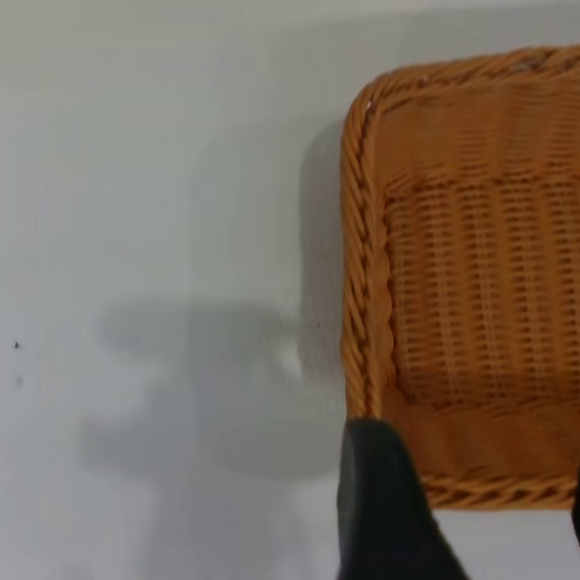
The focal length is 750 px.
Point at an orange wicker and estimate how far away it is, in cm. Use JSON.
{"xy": [465, 152], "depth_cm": 40.2}
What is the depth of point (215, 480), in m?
0.42
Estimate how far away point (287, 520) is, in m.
0.42
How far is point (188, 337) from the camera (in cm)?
42.7
